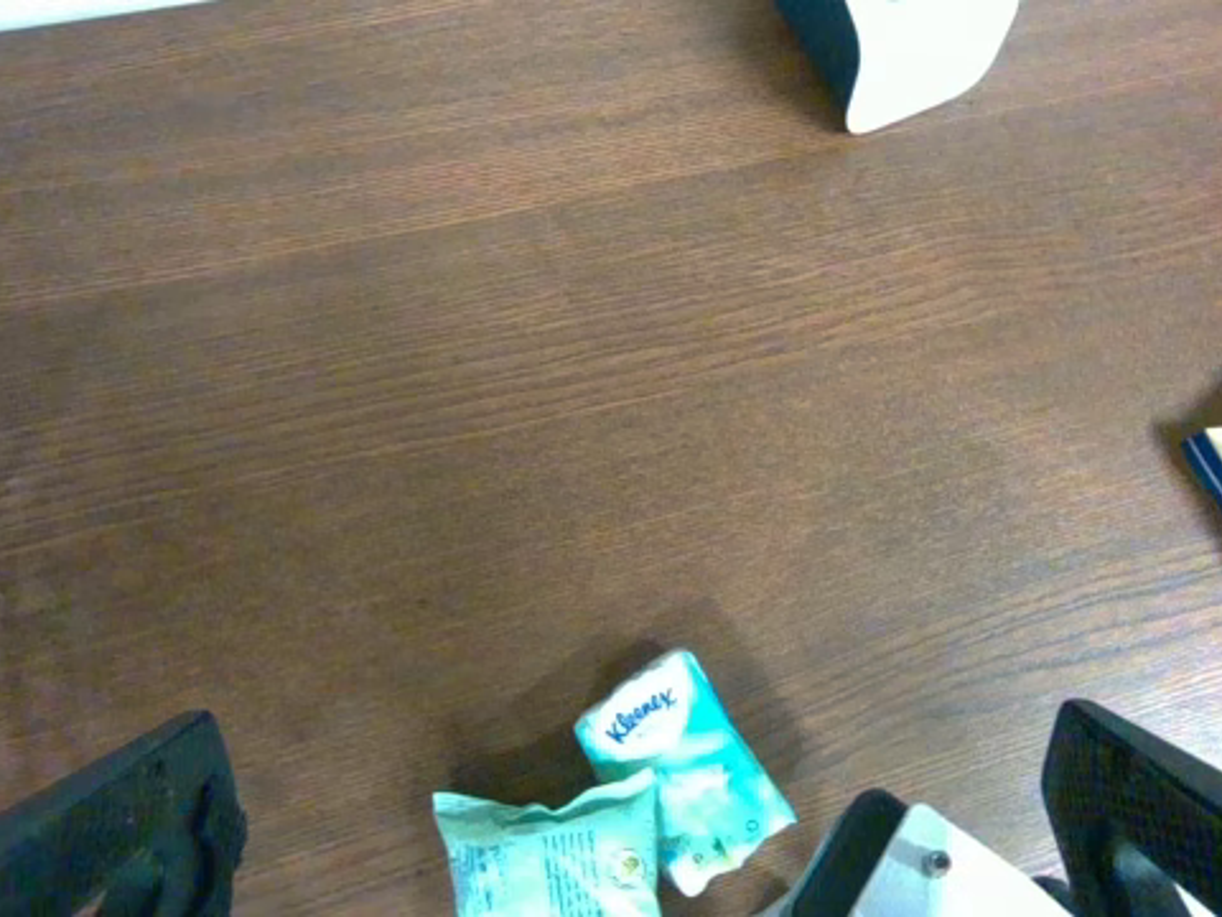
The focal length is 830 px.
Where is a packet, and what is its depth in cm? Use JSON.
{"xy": [660, 727], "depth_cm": 30.6}
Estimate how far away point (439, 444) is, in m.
0.36
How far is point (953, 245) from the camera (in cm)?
40.6
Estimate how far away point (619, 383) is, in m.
0.37
